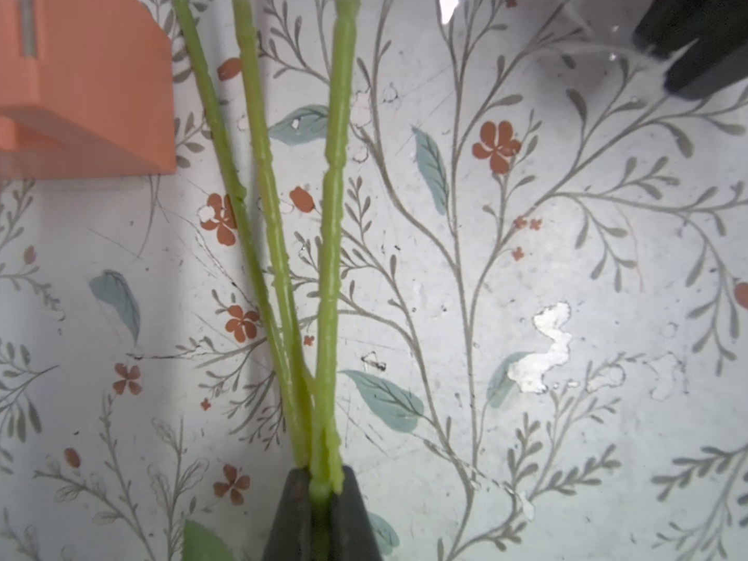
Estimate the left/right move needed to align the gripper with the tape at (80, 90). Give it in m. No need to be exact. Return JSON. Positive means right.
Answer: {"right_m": -0.06}
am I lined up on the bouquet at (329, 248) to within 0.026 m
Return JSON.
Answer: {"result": false}
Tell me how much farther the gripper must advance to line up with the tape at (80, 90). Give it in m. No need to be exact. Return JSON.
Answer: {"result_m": 0.04}
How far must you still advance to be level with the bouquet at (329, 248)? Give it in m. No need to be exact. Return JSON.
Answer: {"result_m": 0.05}
